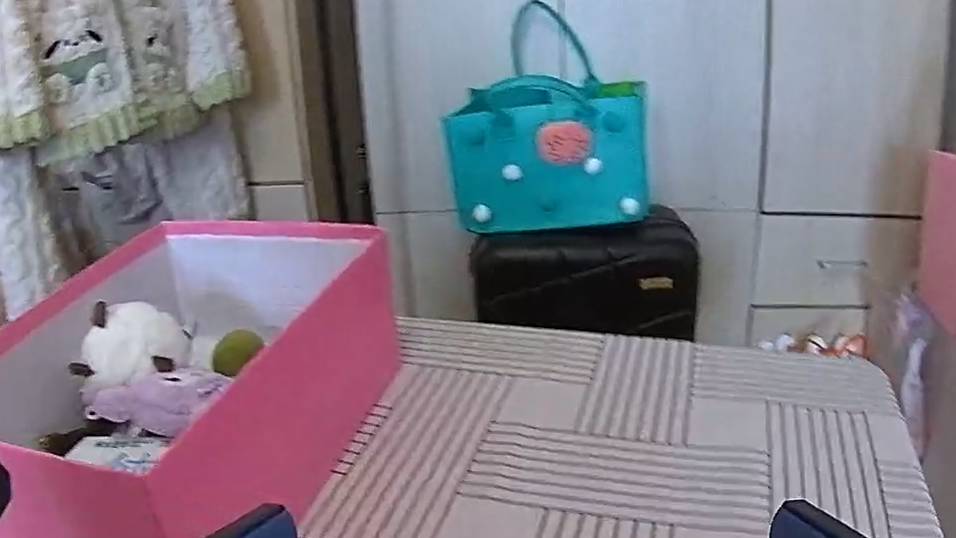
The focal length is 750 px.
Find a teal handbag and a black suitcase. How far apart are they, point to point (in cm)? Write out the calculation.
Teal handbag: at (544, 153), depth ≈ 106.5 cm
Black suitcase: at (628, 278), depth ≈ 112.0 cm
Difference in the image plane ≈ 22.0 cm
Depth difference = 112.0 - 106.5 = 5.5 cm
Distance = √(difference in the image plane² + depth difference²) = √(22.0² + 5.5²) = 22.7 cm
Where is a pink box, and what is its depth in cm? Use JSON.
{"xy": [272, 436], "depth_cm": 36.8}
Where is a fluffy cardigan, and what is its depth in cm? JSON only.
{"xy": [101, 35], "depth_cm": 94.0}
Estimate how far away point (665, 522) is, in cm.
40.2
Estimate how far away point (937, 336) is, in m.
1.193
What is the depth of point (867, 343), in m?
1.348
